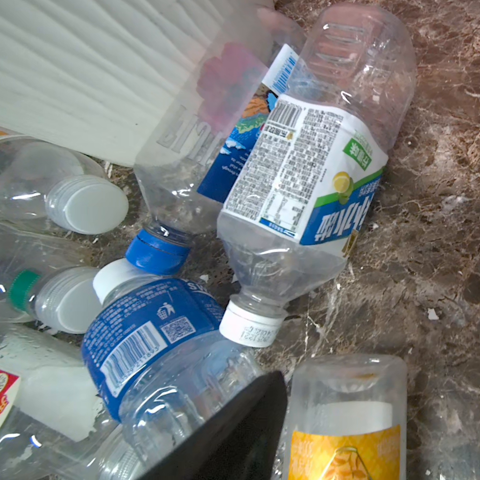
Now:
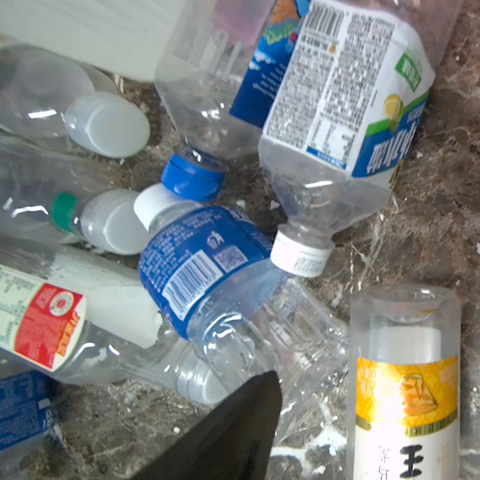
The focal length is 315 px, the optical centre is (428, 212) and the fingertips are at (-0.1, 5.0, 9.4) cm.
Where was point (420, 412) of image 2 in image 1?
out of view
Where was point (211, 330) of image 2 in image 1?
[144, 406]
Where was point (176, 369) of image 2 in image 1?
[100, 463]
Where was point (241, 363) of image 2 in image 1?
[170, 442]
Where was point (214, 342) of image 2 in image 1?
[144, 420]
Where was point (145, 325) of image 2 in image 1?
[81, 413]
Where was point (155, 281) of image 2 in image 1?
[96, 355]
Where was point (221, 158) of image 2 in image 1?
[188, 232]
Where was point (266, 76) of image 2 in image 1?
[236, 160]
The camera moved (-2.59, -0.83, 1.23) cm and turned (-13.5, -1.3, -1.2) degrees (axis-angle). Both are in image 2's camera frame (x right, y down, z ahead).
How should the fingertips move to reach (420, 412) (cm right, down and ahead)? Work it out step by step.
Same point in image 1: out of view, so can't triangulate
Depth by eye ≈ 14.0 cm
Right of the camera ≈ -0.4 cm
Down from the camera ≈ 8.3 cm
From the fingertips = (right, down, depth) - fingertips = (-0.4, 8.3, 14.0) - (-0.1, 5.0, 9.4) = (-0.3, 3.3, 4.6) cm
Would the fingertips close on that exact spot? no
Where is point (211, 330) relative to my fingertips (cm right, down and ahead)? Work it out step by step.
Same point in image 1: (144, 406)
Lens distortion: small, but non-square pixels can throw off triangulation
Depth by eye ≈ 15.9 cm
Right of the camera ≈ -11.0 cm
Down from the camera ≈ 5.6 cm
From the fingertips = (right, down, depth) - fingertips = (-11.0, 5.6, 15.9) - (-0.1, 5.0, 9.4) = (-10.9, 0.6, 6.5) cm
Would the fingertips close on that exact spot? no
